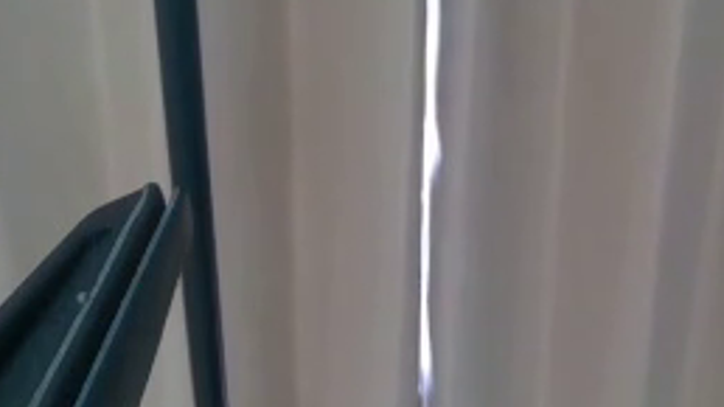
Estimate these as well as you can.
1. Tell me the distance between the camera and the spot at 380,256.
34.9 inches
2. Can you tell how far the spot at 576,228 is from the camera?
33.5 inches
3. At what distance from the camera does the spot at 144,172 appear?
33.8 inches
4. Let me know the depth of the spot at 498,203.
33.2 inches
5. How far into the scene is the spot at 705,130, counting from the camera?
31.3 inches
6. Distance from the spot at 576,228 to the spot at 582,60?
6.4 inches
